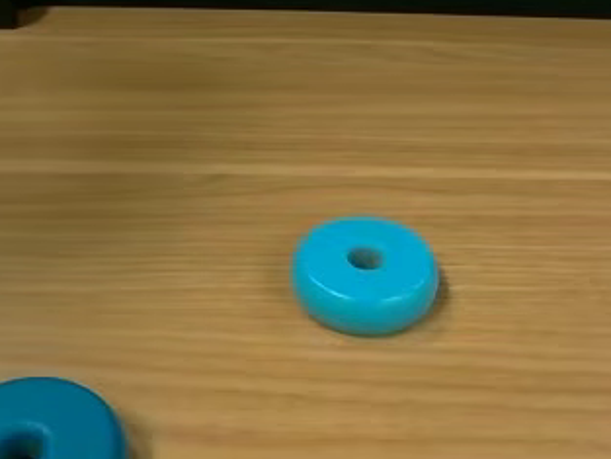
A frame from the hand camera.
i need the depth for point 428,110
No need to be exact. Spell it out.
Forty-eight centimetres.
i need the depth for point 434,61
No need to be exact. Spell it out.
Fifty-three centimetres.
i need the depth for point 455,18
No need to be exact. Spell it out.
Sixty centimetres.
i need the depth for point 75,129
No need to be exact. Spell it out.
Forty-five centimetres.
